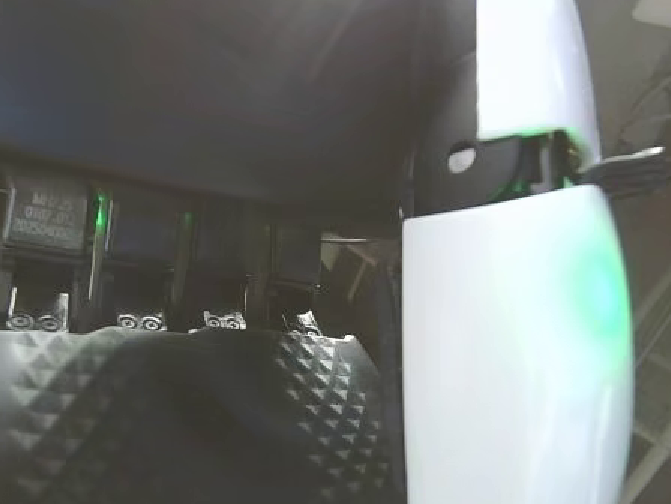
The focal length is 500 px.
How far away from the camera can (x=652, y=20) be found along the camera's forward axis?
1.49 metres

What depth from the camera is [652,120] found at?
1675mm

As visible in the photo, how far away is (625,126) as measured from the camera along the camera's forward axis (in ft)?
5.60

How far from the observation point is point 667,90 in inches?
64.49
